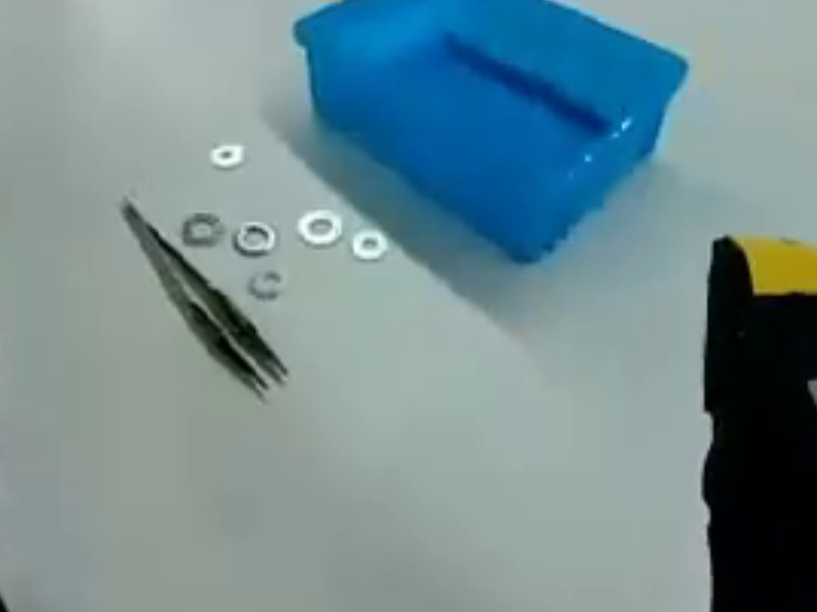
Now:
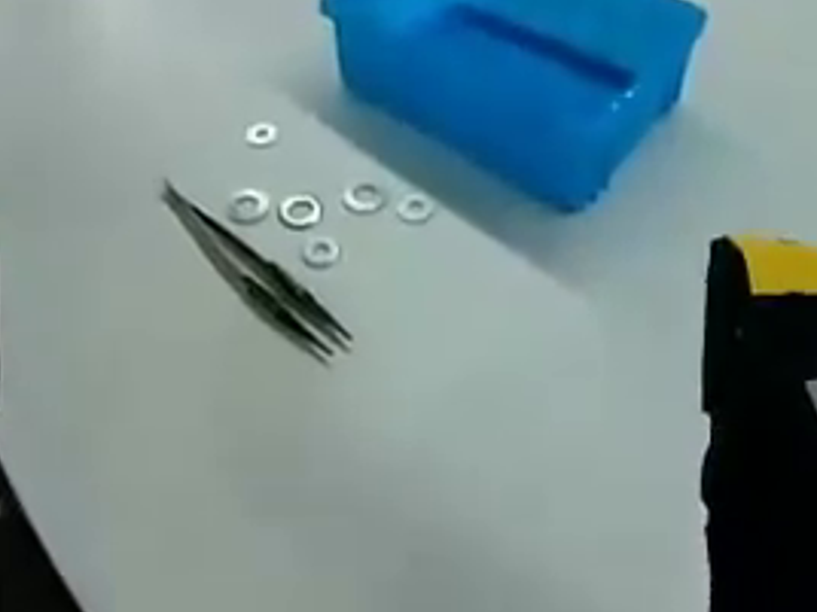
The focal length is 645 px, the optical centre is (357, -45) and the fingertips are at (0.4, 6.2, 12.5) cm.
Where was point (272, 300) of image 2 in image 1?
[215, 328]
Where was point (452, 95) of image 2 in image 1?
[421, 133]
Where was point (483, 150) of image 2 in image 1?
[445, 191]
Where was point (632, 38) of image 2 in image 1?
[612, 84]
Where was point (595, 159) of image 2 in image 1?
[557, 210]
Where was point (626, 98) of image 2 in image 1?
[599, 148]
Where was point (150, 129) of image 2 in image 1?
[127, 142]
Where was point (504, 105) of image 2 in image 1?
[471, 147]
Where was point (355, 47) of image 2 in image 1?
[327, 75]
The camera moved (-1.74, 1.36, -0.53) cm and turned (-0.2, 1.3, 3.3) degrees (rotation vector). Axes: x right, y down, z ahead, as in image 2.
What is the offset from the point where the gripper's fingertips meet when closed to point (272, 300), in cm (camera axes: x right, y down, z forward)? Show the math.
Same point in image 1: (215, 328)
Lens distortion: too large to triangulate
Depth: about 22.3 cm
Right of the camera: about -3.3 cm
Down from the camera: about 13.4 cm
Offset = (right, down, depth) - fingertips = (-3.3, 13.4, 22.3) - (0.4, 6.2, 12.5) = (-3.7, 7.2, 9.8) cm
Between the fingers? no
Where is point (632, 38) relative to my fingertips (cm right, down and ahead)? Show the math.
Same point in image 1: (612, 84)
Lens distortion: too large to triangulate
Depth: about 32.2 cm
Right of the camera: about 14.8 cm
Down from the camera: about 4.4 cm
Offset = (right, down, depth) - fingertips = (14.8, 4.4, 32.2) - (0.4, 6.2, 12.5) = (14.4, -1.8, 19.7) cm
Between the fingers? no
